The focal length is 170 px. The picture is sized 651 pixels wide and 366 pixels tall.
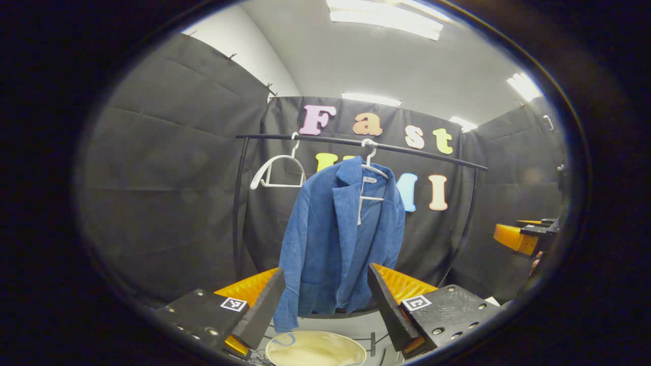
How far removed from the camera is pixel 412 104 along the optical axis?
248.6 cm

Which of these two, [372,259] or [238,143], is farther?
[238,143]

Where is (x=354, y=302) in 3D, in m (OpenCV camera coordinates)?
(0.113, 0.515, 0.462)

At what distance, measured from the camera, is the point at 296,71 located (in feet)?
6.946

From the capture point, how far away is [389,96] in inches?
97.48

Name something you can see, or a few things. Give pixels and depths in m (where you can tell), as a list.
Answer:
- black rail (355, 143): 0.470 m
- pale round laundry hamper (315, 349)
- empty white hanger (276, 171)
- blue corduroy jacket (340, 238): 0.326 m

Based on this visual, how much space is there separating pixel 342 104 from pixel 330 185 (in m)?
1.127

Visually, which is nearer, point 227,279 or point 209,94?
point 209,94

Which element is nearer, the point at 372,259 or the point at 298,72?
the point at 372,259

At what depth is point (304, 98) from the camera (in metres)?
1.232

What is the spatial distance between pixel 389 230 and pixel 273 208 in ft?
2.762

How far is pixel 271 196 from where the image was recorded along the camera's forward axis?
109.3cm

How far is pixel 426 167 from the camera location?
0.963 meters

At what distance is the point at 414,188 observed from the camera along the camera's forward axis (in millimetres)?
964

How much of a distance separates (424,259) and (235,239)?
118.0 centimetres

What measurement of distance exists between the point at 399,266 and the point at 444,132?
1.193m

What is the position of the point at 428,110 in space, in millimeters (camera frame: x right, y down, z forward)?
(2086, -1716, 2463)

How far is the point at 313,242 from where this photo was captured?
0.370 metres
